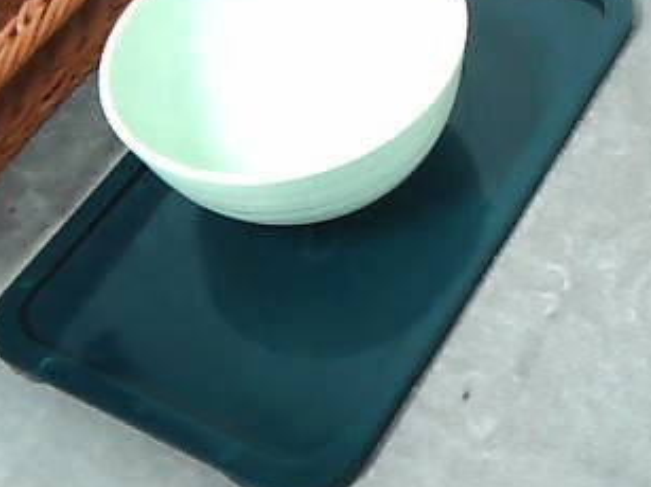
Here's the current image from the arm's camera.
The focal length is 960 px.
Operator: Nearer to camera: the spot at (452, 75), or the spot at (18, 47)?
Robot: the spot at (452, 75)
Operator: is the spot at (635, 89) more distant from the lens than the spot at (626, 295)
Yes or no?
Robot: yes
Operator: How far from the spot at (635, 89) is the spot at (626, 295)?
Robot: 10 cm
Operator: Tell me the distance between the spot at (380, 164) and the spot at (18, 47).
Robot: 15 cm
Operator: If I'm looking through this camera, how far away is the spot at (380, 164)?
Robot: 32 cm
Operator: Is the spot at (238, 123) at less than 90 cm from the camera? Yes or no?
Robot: yes
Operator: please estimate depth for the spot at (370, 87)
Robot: 39 cm
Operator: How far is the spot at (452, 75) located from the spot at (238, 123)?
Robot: 10 cm
